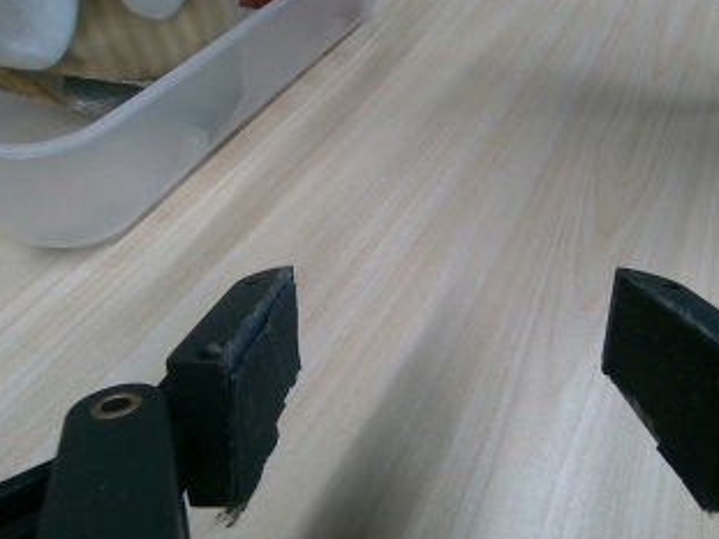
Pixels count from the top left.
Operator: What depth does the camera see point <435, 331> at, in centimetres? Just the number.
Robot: 17.2
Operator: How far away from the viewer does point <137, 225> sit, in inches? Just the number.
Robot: 7.1
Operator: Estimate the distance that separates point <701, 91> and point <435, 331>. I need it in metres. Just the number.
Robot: 0.262
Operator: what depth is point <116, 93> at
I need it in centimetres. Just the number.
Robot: 20.3
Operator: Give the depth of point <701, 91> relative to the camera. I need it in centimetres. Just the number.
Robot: 29.5
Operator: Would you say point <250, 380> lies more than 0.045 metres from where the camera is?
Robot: Yes
